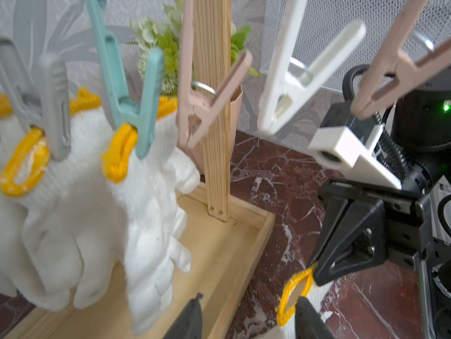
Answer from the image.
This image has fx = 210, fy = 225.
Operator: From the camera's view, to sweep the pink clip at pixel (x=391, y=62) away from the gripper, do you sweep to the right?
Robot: yes
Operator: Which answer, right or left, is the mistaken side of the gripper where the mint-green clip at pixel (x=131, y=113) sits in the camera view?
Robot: right
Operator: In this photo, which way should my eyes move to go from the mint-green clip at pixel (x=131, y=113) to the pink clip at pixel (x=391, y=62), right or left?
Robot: right
